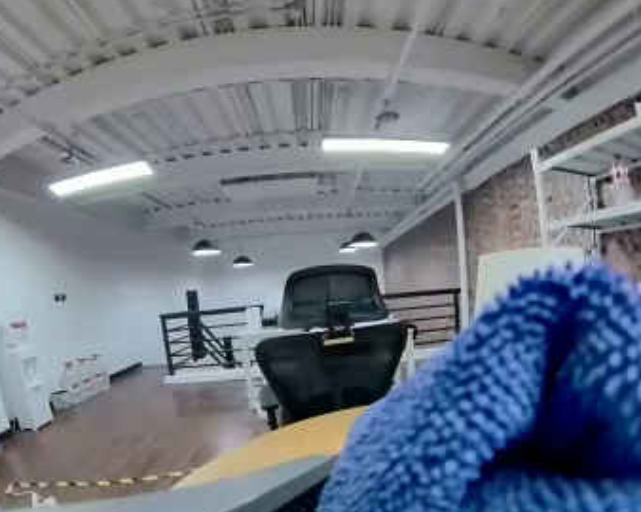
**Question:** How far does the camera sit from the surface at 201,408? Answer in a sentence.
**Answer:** The camera is 255 cm from the surface at 201,408.

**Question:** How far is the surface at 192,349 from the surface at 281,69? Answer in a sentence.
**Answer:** I get 347 cm.

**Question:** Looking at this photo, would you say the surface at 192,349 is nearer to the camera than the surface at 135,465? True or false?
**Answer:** false

